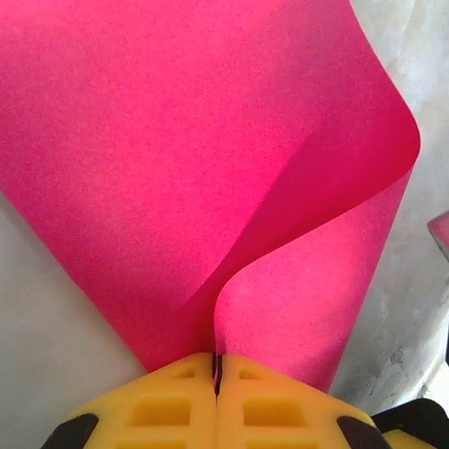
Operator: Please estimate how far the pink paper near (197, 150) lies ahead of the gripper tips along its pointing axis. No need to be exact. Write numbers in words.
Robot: one centimetre
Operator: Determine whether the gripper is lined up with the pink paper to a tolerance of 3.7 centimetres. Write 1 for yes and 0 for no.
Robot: 0
